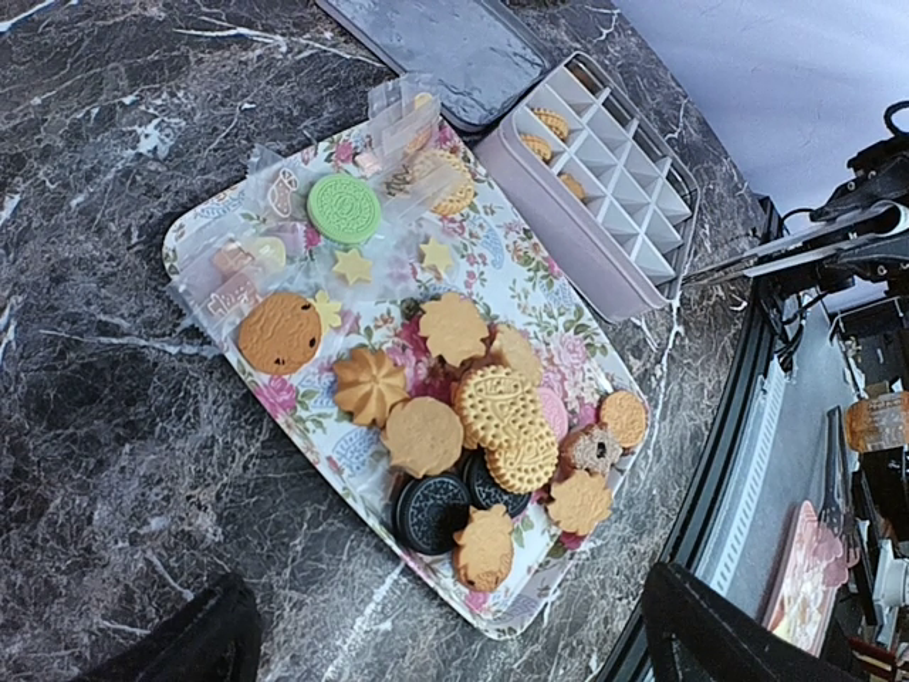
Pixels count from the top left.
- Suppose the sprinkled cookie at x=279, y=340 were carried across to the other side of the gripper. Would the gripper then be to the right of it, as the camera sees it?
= no
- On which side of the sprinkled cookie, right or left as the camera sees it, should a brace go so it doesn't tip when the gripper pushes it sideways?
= left
